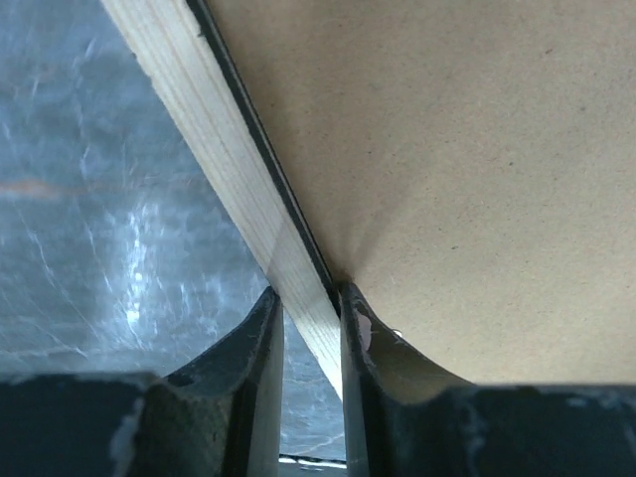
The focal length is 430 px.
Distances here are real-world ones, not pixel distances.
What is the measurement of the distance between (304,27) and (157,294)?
10.9 centimetres

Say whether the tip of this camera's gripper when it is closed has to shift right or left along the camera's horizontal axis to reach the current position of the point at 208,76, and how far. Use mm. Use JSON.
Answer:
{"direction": "left", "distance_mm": 25}

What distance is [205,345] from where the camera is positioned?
182 mm

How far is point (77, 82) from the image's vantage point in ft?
0.355

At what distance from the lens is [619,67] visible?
0.108 metres

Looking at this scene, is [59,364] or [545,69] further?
[59,364]

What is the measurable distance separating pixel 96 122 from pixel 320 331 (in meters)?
0.082

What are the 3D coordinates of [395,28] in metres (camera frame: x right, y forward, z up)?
(0.018, 0.101, 0.049)

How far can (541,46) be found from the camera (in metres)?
0.104

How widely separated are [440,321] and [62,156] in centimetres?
14.4

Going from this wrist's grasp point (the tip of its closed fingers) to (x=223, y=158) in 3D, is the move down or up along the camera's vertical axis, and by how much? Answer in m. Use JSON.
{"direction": "up", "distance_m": 0.042}

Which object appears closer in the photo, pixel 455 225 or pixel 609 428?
pixel 609 428

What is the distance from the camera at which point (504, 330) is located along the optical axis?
0.585 feet

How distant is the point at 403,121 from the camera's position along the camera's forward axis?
11.6 cm

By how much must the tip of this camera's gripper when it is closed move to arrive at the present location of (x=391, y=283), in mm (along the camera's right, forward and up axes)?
(29, 9, 2)

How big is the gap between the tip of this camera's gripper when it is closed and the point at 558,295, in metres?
0.097

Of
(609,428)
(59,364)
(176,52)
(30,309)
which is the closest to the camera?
(609,428)

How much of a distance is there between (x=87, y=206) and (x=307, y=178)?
0.227 ft

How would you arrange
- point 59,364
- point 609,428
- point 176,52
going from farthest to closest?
point 59,364 > point 176,52 > point 609,428

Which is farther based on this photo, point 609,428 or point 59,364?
point 59,364

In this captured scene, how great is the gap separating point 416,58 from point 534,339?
13.5 centimetres

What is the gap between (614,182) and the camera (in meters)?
0.132

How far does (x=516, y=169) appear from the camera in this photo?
0.127m

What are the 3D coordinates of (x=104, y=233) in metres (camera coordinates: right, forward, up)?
(-0.070, 0.140, 0.002)

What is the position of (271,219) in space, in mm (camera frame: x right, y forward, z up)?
(-14, 134, 6)

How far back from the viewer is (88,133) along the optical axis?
0.117 meters

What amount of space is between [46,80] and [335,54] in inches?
2.87
